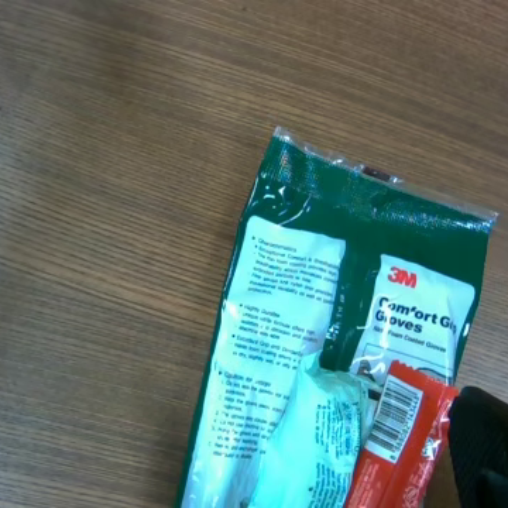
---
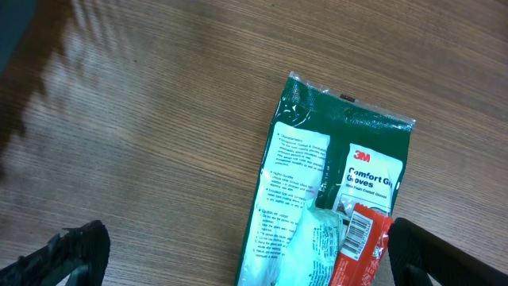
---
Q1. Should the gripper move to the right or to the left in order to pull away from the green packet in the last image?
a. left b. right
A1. a

